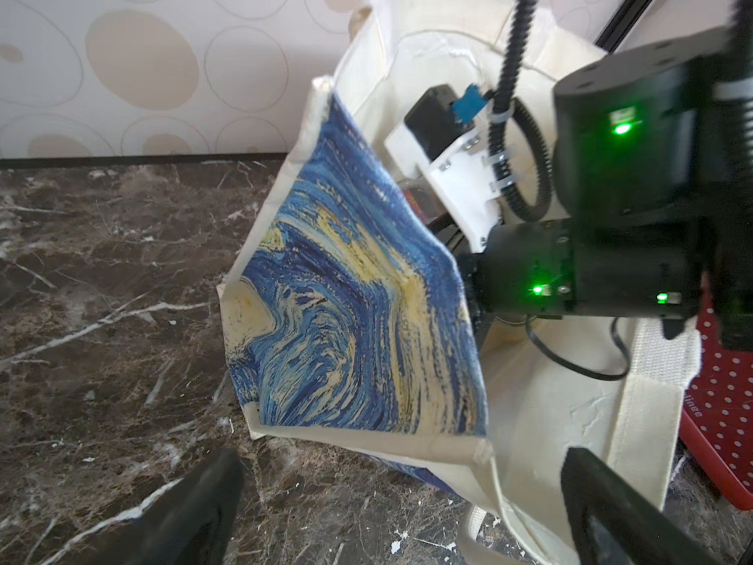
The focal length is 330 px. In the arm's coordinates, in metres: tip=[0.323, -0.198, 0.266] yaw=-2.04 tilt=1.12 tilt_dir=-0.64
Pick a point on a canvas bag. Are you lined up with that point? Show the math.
Canvas bag: at (357, 365)
Spot straight below the gripper: (306, 510)
Offset right in the image: about 0.004 m
Offset up in the image: about 0.063 m
Image right, in the arm's axes = (cos(yaw), sin(yaw)) = (cos(-2.04), sin(-2.04)) = (-0.452, -0.892)
Image up, in the arm's axes = (-sin(yaw), cos(yaw)) = (0.892, -0.452)
Move = offset right * image right + offset up * image up = 0.004 * (-0.452, -0.892) + 0.063 * (0.892, -0.452) = (0.054, -0.032) m
Goal = tip + move = (0.323, -0.198) + (0.054, -0.032) = (0.377, -0.230) m
Length of the move = sqrt(0.054^2 + (-0.032)^2) = 0.063 m
Lined up (within 0.02 m)? 0.063 >= 0.02, so no
